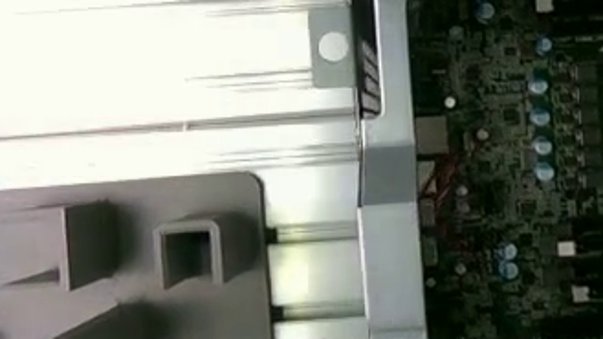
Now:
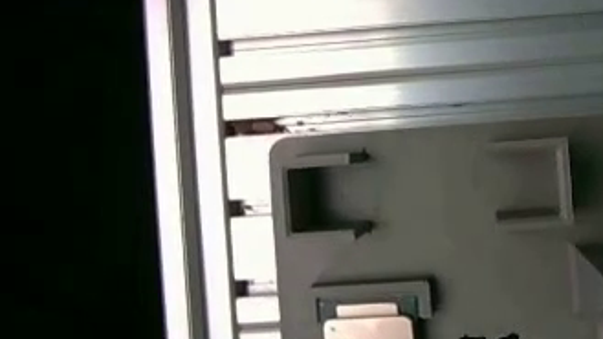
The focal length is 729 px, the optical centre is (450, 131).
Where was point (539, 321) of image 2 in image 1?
out of view
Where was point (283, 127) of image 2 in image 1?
out of view
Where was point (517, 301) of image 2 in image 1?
out of view
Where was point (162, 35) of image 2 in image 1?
out of view
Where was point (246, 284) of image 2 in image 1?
out of view
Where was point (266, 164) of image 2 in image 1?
out of view
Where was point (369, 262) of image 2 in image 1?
out of view
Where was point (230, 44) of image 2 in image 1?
out of view
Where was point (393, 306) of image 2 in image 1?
out of view
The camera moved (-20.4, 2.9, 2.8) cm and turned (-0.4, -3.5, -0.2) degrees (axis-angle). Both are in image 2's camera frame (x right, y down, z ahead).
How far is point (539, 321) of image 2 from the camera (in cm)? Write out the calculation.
In image 1: out of view, so can't triangulate
Depth by eye: about 34.6 cm
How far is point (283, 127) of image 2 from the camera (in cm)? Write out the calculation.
In image 1: out of view, so can't triangulate
Depth by eye: about 36.2 cm
